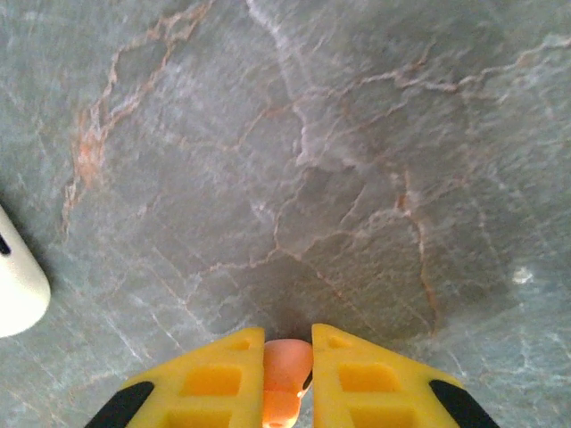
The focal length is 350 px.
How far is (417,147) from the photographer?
6.9 centimetres

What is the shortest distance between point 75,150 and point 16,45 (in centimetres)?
2.9

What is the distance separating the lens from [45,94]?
0.093 meters

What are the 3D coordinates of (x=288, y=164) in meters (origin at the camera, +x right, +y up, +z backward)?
(0.000, 0.011, -0.079)

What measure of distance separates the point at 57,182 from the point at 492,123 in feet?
0.377

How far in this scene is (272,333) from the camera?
0.100 metres

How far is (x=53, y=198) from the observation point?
10.7 centimetres

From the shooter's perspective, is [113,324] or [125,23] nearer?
[125,23]

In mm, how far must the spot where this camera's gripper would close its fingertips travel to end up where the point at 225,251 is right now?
30

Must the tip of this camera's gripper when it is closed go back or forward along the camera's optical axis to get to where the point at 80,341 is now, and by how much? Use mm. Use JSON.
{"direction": "forward", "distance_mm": 39}

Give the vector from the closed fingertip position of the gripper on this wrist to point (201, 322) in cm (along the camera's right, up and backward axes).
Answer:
(-2.8, 0.1, -1.4)

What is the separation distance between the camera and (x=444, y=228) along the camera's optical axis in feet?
0.241

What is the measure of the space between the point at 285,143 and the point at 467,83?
37 millimetres

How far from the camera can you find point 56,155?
10.0 cm

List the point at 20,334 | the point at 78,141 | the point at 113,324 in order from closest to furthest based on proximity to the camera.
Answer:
the point at 78,141 < the point at 113,324 < the point at 20,334

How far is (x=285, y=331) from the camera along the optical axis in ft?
0.322

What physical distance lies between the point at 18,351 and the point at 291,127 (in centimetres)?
16.1

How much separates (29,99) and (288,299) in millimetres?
90

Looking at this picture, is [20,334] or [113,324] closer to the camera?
[113,324]

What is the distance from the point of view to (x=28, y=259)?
0.373 feet

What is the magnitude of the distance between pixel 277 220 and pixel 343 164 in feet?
0.072

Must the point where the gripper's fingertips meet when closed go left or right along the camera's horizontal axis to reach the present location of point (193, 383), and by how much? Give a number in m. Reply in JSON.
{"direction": "left", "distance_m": 0.020}

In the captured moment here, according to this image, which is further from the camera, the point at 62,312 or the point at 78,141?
the point at 62,312

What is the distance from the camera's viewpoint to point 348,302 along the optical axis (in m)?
0.088

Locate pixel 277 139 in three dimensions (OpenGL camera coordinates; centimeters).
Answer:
(-0.3, 1.6, -7.8)

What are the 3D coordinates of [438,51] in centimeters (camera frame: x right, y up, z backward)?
(2.7, 2.9, -6.2)

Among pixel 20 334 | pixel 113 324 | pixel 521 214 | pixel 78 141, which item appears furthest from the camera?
pixel 20 334
